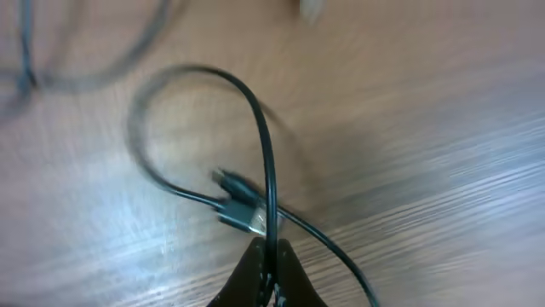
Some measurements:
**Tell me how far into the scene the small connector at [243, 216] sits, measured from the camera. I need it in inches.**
5.8 in

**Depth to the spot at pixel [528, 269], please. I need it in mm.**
163 mm

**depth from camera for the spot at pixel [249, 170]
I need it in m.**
0.156 m

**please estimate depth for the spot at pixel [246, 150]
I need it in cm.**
15.8 cm

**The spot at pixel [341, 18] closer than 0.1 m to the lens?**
no

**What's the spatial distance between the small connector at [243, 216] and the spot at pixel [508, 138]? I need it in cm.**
17.9 cm

